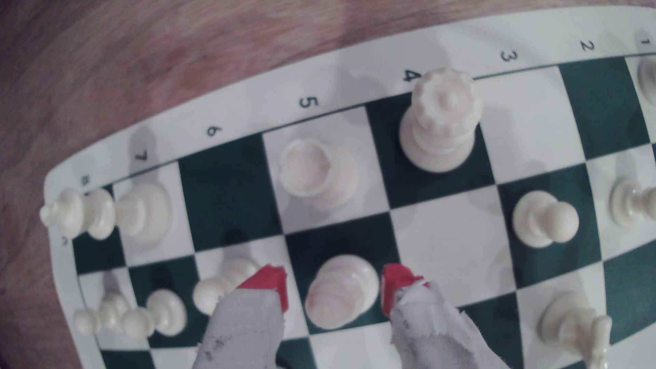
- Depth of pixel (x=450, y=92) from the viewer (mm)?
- 88mm
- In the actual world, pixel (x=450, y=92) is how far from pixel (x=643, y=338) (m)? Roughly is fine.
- 0.14m
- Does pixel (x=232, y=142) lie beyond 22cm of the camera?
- no
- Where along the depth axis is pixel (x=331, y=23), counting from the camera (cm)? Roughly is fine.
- 14cm
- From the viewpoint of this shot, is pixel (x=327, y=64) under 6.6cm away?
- no
